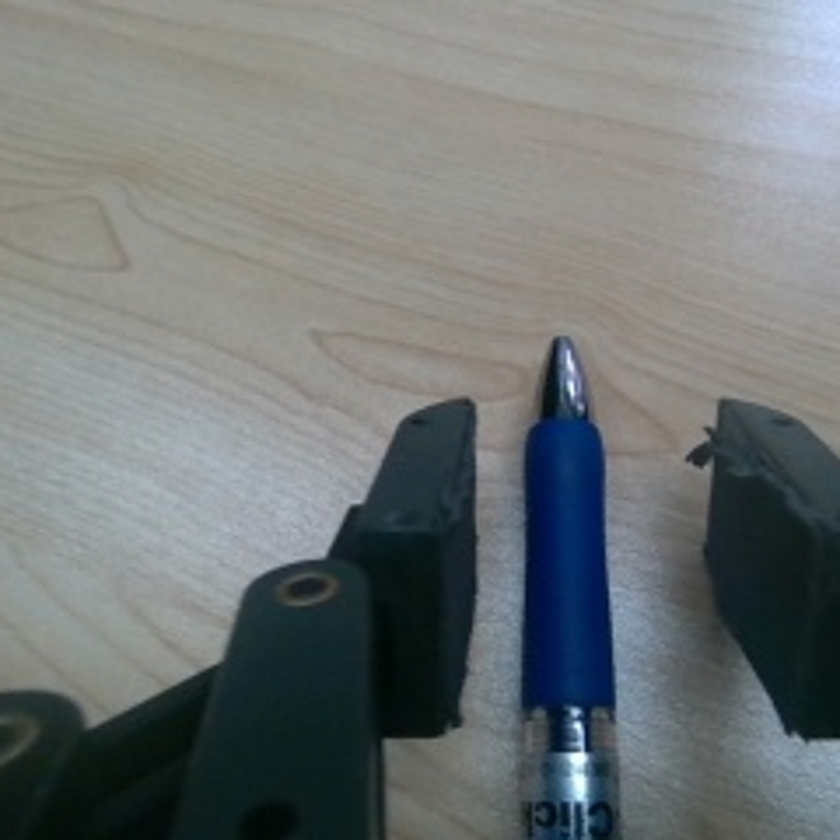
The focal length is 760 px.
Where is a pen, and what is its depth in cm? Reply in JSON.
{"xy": [572, 775], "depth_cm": 8.9}
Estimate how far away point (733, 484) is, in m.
0.083
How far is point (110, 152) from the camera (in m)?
0.145
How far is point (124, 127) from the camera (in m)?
0.148
